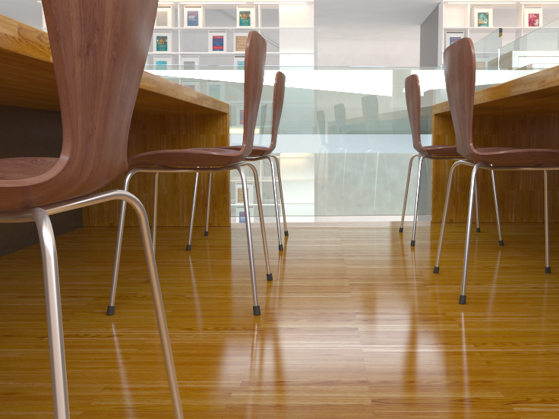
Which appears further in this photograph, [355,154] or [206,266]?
[355,154]

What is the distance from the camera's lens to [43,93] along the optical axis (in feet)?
6.36

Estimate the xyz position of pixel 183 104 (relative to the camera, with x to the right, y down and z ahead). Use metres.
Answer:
(-0.35, -0.38, 2.48)

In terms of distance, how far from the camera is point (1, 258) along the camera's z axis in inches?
99.1

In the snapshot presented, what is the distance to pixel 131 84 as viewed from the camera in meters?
0.79

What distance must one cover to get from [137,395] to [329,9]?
368 inches

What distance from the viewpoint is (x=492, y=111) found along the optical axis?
10.1ft

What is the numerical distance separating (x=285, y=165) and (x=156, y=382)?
7.65ft

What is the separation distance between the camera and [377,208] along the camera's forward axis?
3498 millimetres

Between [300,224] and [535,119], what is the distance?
131cm

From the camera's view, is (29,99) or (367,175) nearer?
(29,99)

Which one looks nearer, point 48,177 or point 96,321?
point 48,177

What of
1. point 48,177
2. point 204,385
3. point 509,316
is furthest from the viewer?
point 509,316

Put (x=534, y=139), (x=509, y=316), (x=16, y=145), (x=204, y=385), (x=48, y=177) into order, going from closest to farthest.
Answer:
(x=48, y=177) < (x=204, y=385) < (x=509, y=316) < (x=16, y=145) < (x=534, y=139)

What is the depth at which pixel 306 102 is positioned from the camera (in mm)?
3434

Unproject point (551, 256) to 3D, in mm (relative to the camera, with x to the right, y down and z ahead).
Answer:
(997, 174, 2411)

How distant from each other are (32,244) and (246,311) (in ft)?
4.79

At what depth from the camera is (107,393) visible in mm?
1160

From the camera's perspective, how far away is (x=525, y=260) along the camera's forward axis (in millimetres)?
2340

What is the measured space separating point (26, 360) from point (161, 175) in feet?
6.77

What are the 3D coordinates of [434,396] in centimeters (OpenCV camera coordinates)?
(26, 31, 111)

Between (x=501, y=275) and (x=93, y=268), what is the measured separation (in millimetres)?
1340

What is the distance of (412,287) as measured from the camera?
194 cm
